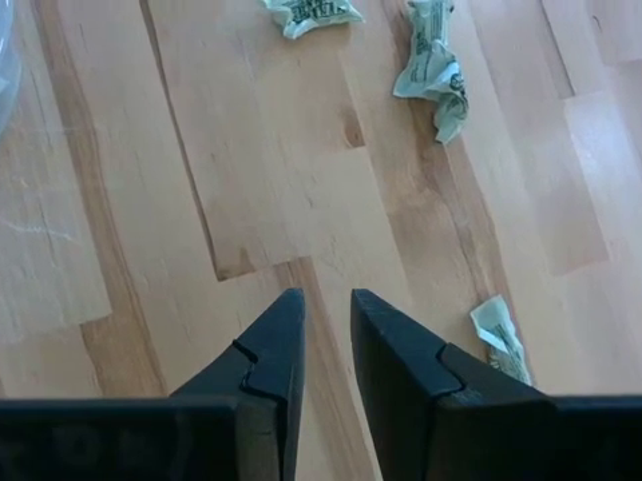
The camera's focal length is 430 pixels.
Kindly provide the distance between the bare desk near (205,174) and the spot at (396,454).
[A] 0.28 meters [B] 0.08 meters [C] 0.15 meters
[C] 0.15 meters
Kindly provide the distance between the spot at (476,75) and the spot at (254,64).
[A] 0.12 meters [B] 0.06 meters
[A] 0.12 meters
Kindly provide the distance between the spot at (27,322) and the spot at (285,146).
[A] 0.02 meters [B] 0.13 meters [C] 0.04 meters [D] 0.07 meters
[B] 0.13 meters
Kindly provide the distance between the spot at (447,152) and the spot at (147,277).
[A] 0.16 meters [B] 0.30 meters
[A] 0.16 meters
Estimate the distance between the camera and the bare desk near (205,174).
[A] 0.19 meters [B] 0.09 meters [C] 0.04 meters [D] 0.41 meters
[A] 0.19 meters
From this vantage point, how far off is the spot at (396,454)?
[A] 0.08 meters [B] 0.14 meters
[A] 0.08 meters
